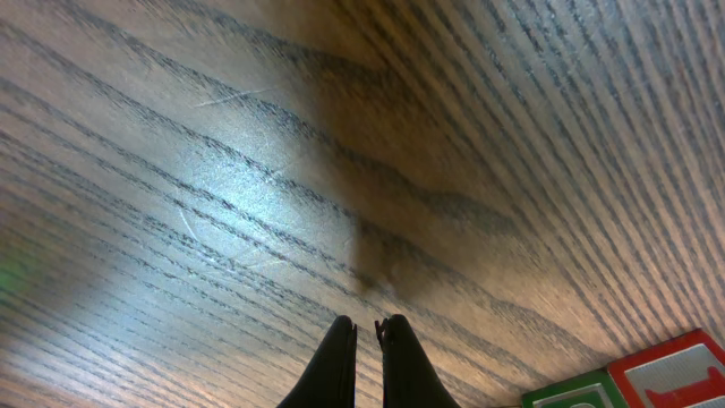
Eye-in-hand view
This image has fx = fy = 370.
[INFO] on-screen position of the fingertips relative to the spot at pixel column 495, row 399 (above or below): above
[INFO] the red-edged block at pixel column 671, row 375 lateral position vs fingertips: 9 centimeters right
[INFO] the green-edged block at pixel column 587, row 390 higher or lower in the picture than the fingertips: lower
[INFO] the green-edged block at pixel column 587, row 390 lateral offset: 7 centimeters right
